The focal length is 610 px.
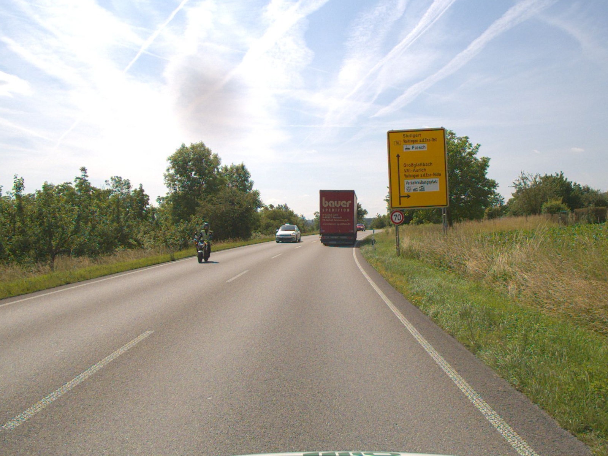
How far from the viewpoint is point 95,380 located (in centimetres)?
617

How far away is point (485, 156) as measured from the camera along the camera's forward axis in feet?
196

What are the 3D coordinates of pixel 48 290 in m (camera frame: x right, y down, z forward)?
(-6.15, 1.43, 14.94)

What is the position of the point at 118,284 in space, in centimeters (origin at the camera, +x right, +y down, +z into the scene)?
(-491, 141, 1639)

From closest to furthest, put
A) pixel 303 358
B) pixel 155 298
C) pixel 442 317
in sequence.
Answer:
pixel 303 358, pixel 442 317, pixel 155 298

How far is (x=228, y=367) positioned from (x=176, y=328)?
2.69 m

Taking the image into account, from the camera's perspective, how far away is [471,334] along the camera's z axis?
8242 mm

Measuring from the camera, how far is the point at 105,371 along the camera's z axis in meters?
6.46

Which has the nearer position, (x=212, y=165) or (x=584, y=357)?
(x=584, y=357)

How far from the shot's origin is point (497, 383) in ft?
19.7

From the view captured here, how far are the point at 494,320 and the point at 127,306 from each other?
21.8ft

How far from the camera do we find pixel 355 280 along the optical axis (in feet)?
56.3

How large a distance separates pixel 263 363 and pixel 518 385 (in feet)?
8.90

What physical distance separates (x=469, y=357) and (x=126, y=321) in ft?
17.6

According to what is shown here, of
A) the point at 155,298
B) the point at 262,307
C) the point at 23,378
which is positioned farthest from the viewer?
the point at 155,298

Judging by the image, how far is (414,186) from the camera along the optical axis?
86.5 ft

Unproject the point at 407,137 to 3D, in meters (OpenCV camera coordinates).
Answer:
(4.49, -3.72, 26.38)

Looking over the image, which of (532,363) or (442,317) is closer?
(532,363)

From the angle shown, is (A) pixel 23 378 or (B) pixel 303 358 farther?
(B) pixel 303 358

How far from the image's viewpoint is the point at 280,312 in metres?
10.7

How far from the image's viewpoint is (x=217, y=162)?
70222 millimetres

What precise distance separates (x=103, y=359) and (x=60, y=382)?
38.4 inches

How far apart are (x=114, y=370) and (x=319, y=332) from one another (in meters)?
3.20
